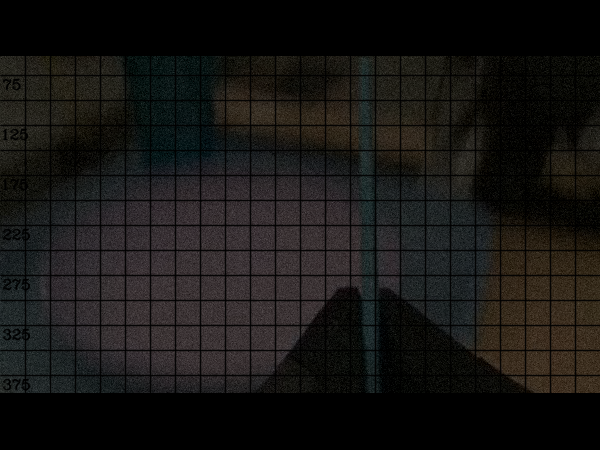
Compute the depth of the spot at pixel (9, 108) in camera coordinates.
Estimated at 103.1 inches.

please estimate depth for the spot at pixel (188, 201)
It's 18.4 inches away.

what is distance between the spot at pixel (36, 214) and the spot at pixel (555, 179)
18.2 inches

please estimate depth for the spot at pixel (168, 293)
Close to 15.2 inches.

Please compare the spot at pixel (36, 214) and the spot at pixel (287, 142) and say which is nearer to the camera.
The spot at pixel (36, 214) is closer to the camera.

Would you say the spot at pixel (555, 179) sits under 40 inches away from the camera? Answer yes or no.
yes

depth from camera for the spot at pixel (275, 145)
I'd say 22.1 inches.

